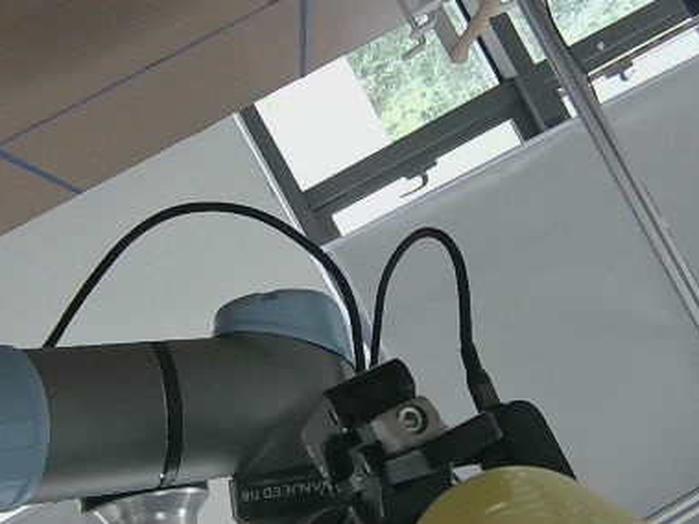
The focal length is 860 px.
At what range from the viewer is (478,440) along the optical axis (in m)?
0.265

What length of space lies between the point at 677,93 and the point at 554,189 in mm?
536

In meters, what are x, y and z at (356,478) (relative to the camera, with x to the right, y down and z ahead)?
(0.003, 0.076, 0.297)

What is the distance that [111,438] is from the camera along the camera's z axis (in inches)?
16.49

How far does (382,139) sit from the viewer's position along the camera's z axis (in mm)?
2821

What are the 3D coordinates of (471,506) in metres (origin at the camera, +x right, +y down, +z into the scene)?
(0.028, 0.057, 0.198)

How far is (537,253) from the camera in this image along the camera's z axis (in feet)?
8.634

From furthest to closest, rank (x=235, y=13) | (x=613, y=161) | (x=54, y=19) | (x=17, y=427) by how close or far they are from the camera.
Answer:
(x=613, y=161), (x=235, y=13), (x=54, y=19), (x=17, y=427)

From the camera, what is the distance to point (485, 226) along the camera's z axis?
2.624 metres

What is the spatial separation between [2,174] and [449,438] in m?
0.938

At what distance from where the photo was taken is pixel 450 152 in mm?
2830

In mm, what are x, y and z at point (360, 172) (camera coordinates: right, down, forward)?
(36, -290, 2789)

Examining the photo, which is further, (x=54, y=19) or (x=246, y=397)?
(x=54, y=19)

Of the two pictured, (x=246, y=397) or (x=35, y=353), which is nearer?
(x=35, y=353)

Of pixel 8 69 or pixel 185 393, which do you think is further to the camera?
pixel 8 69

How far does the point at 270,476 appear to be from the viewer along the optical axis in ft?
1.470

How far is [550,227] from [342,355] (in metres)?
2.219

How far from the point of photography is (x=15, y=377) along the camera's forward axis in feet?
1.334

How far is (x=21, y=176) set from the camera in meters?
1.116

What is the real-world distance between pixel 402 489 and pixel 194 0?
704 mm

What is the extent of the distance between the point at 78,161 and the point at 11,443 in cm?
85.4

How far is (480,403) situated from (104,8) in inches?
21.56

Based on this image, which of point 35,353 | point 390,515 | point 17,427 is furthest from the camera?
point 35,353
